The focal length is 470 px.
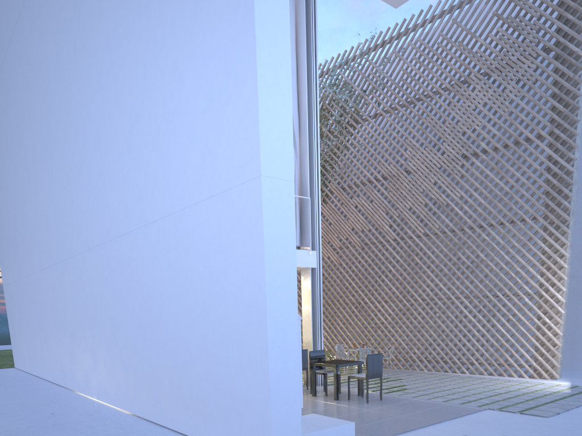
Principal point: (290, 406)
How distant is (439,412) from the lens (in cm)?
354

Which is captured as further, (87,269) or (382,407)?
(87,269)

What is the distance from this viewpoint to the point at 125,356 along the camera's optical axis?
379 cm

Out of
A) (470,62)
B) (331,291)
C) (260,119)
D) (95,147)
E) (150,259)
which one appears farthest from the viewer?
(331,291)

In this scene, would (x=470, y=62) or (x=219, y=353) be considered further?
(x=470, y=62)

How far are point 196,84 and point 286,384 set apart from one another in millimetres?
1613

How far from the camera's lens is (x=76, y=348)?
4897mm

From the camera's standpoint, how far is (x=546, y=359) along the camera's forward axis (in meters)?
5.06

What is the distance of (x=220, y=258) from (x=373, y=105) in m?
4.82

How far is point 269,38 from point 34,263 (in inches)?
193

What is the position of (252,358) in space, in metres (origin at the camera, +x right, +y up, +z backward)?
(-0.19, 0.24, -2.36)

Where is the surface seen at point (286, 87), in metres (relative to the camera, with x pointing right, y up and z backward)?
(-0.02, 1.44, -2.11)

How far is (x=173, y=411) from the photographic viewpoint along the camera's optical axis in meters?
3.21

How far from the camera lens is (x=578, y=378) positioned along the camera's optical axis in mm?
5040

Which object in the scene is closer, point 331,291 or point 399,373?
point 399,373

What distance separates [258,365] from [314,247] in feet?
9.39

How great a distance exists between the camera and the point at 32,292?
6.21 metres

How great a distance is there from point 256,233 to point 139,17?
177cm

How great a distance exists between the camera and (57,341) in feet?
18.1

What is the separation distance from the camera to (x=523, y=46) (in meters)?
4.67

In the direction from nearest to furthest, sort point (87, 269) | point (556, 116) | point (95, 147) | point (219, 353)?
point (219, 353) → point (95, 147) → point (87, 269) → point (556, 116)

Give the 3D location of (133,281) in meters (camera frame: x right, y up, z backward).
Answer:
(-1.16, 0.91, -3.43)

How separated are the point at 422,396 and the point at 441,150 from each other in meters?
4.42
